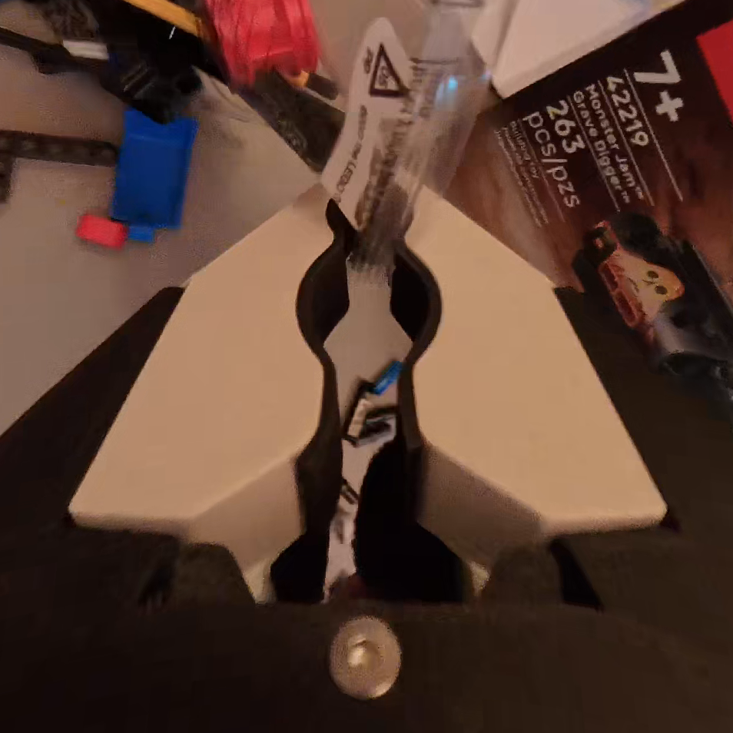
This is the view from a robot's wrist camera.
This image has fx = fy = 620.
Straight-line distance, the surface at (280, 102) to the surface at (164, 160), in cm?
11.4

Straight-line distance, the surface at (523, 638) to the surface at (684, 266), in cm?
10.7

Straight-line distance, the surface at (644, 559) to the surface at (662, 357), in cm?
10.7

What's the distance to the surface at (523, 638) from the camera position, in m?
0.057

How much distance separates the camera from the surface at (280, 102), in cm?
10.8

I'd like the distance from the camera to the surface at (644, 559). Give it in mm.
66

